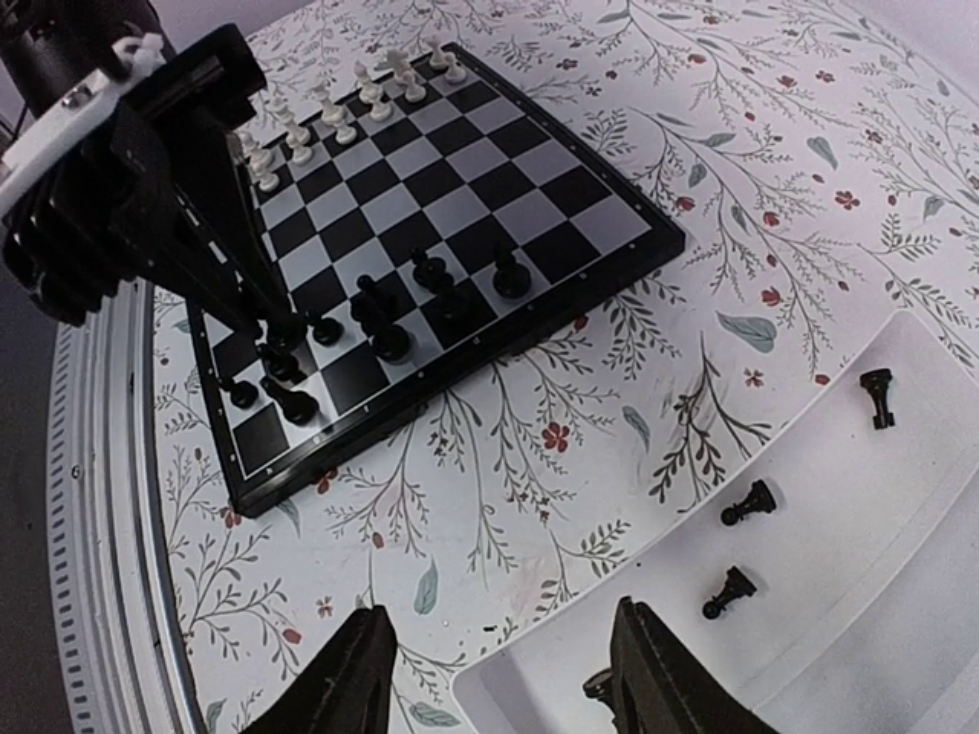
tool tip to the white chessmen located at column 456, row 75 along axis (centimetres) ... 35
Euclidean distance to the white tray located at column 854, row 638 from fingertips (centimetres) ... 19
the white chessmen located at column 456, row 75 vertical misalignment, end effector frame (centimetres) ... 13 up
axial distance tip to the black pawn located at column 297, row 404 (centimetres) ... 16
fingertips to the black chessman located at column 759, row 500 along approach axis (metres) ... 0.09
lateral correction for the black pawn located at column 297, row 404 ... left
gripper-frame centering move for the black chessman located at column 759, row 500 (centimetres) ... 11 to the right, 5 down
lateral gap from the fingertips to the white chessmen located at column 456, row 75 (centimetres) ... 3 to the left
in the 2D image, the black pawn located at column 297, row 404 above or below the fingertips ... above
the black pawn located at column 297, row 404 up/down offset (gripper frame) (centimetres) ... 4 down
